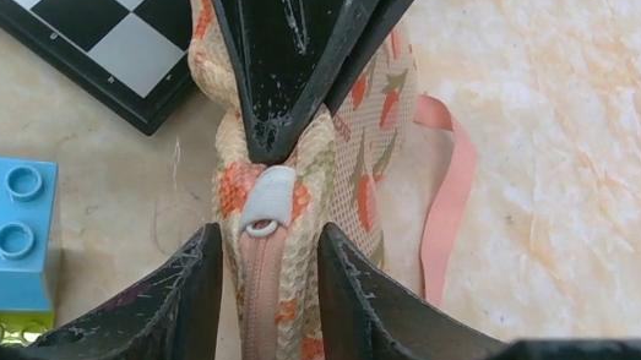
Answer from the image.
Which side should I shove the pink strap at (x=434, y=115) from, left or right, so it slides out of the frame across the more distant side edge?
Right.

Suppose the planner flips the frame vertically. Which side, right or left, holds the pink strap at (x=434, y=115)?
Right.

